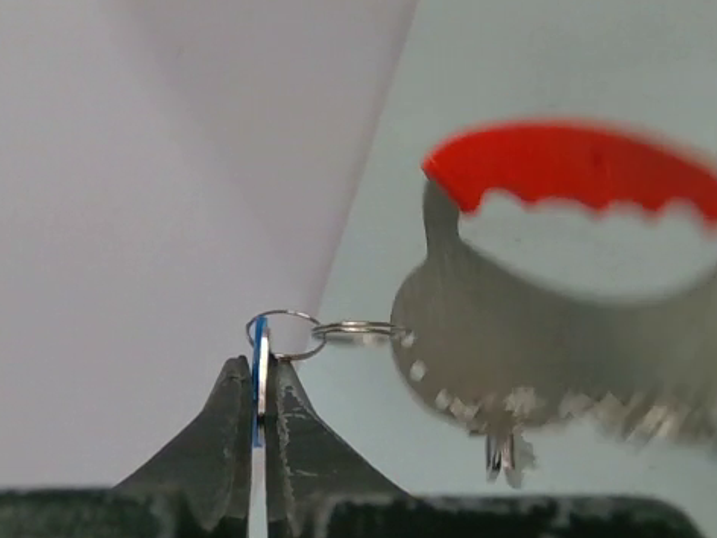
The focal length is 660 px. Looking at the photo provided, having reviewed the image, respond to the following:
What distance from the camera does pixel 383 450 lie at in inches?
22.67

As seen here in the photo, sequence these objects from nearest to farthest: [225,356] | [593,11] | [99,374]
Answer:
[593,11] → [99,374] → [225,356]

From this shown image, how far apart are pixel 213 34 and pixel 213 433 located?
585 mm

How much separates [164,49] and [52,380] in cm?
33.4

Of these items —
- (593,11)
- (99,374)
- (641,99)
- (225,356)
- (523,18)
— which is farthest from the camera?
(225,356)

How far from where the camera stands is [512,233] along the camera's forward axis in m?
0.521

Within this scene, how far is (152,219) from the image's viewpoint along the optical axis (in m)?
0.619

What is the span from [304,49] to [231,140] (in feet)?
0.389

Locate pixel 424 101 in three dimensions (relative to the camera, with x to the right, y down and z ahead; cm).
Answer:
(6.1, -16.3, 65.5)

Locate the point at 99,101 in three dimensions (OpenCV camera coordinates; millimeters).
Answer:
(-236, -153, 572)

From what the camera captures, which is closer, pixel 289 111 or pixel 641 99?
pixel 641 99

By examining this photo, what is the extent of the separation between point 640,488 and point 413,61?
1.516 feet

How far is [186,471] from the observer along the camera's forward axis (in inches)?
3.17

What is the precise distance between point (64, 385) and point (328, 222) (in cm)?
32.2

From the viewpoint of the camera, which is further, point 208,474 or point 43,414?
point 43,414

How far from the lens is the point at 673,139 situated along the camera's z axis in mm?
432

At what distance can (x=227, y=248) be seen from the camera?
0.664 metres

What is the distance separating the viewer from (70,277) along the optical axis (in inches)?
23.24

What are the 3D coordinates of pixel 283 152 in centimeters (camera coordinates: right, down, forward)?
(-7.9, -11.9, 67.3)

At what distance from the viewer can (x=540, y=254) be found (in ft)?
1.623

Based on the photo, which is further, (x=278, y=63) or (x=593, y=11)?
(x=278, y=63)

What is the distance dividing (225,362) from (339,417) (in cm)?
14.0

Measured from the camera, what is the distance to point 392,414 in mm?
578
